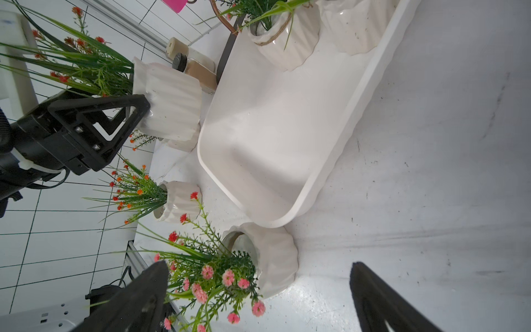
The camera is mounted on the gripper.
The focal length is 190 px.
What's the camera depth reading for the pink-flowered pot at pixel (273,259)?
a. 0.918 m b. 0.222 m c. 0.109 m d. 0.451 m
b.
Is the pink-flowered pot at pixel (273,259) to your left, gripper-wise?
a. Yes b. No
b.
